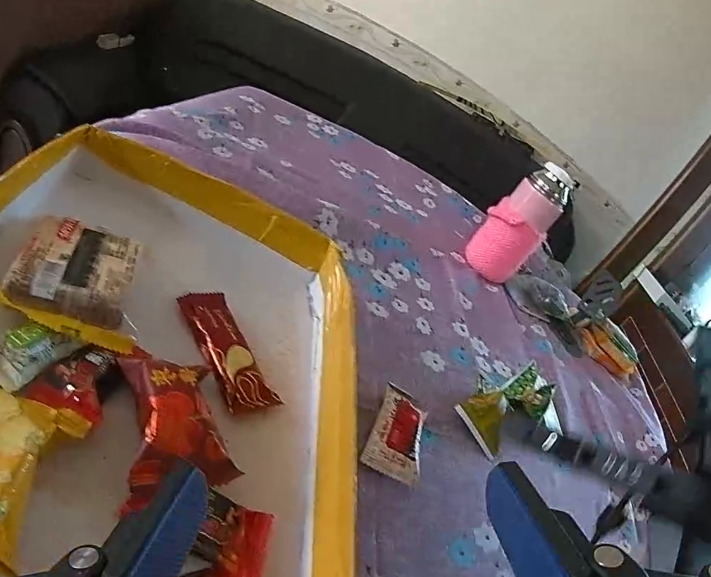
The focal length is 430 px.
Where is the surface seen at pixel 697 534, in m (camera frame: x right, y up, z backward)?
(0.163, -0.106, -0.131)

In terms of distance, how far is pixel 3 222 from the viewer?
192 millimetres

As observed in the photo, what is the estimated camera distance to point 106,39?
1147mm

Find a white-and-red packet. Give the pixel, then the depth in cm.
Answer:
(396,436), 26.7 cm

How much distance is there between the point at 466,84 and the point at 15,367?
5.958ft

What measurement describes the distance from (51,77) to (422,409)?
1.29 meters

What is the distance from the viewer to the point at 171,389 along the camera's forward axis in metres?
0.17

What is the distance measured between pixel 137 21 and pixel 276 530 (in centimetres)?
177.1

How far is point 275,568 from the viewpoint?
0.529 ft

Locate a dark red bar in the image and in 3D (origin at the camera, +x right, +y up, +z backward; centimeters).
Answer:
(228,352), at (-7.0, -3.4, -23.1)

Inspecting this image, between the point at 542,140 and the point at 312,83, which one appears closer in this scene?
the point at 312,83

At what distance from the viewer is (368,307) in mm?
371

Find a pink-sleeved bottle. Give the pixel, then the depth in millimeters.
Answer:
[512,229], 545 millimeters

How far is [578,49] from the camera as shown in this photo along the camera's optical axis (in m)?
1.45

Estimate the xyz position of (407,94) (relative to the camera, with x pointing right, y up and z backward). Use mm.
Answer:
(191, 722, -1487)

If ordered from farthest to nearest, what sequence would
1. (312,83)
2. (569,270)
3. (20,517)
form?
(569,270) > (312,83) > (20,517)

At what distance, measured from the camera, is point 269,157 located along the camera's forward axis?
1.643 ft

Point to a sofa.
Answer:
(15, 53)

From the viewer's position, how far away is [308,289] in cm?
33.0

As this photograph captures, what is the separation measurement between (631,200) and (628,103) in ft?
1.58
